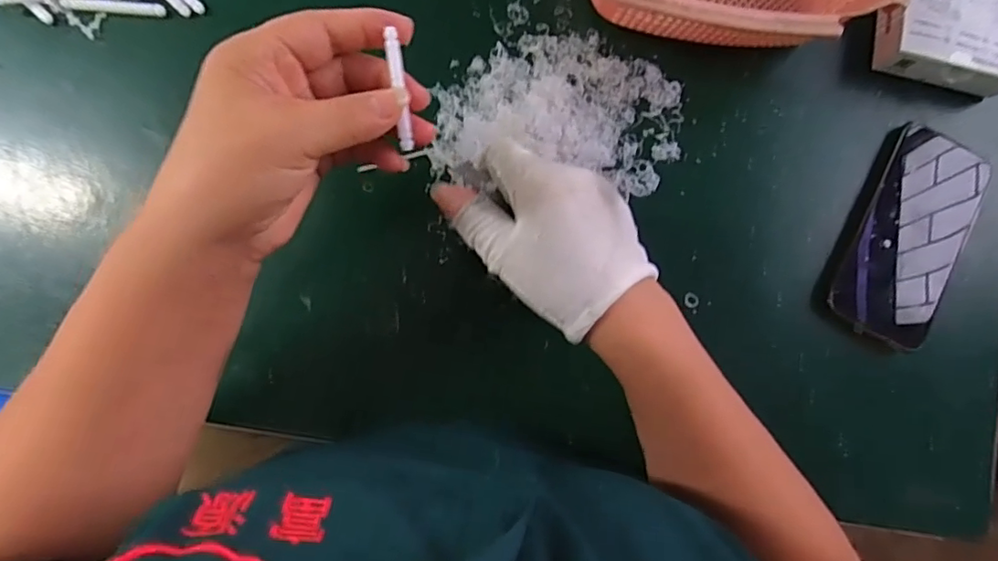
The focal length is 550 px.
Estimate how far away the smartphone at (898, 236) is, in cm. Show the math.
Edges: (951, 138), (866, 335)
Actual size parallel to the image plane ≈ 15.5 cm
Apparent size = √((951 − 866)² + (335 − 138)²) = 215 px
Distance from the camera = focal length × actual size / apparent size = 550 × 15.5 / 215 = 39.7 cm
